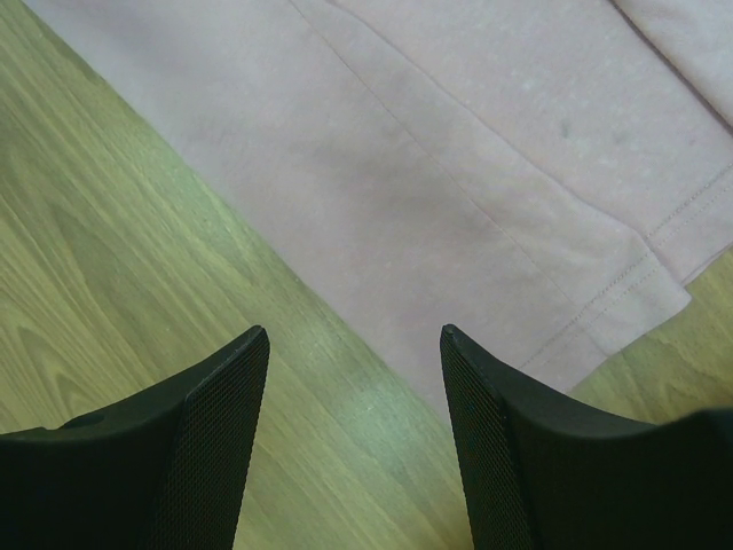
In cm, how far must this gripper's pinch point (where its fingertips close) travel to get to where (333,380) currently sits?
9.8

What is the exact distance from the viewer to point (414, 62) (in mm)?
210

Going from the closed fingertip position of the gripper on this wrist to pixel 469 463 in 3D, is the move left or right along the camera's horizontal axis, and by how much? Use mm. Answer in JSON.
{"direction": "right", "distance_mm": 31}

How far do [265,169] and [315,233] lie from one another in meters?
0.041

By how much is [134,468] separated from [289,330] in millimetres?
170

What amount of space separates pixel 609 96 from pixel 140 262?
0.248 m

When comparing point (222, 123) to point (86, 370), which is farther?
point (86, 370)

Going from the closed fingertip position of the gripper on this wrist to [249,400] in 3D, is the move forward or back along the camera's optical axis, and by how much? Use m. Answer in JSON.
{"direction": "back", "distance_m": 0.021}

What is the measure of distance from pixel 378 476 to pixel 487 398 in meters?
0.174

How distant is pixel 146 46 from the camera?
223 mm

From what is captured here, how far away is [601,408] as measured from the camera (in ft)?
0.732

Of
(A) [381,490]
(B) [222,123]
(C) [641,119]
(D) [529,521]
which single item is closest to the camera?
(D) [529,521]

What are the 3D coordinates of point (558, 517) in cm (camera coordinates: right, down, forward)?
(2.6, 3.3, 6.1)

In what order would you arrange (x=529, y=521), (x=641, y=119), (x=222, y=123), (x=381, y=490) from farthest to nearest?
(x=381, y=490), (x=222, y=123), (x=641, y=119), (x=529, y=521)

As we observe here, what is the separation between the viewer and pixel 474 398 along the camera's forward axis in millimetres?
106

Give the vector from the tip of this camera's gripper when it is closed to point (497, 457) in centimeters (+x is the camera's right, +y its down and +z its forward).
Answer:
(3.1, 1.5, -6.2)

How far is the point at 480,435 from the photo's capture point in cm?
10.0

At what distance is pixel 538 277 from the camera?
8.53 inches

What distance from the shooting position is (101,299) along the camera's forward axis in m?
0.250

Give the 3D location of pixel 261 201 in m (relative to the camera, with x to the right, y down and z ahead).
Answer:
(-0.055, -0.039, 0.228)

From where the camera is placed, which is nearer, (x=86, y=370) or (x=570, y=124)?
(x=570, y=124)

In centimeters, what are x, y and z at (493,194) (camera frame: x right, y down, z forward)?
(5.9, -4.0, 21.3)

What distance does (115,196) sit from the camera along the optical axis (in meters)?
0.239

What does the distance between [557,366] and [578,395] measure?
0.064 feet

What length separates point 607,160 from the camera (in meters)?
0.205

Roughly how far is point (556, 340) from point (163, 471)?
192mm
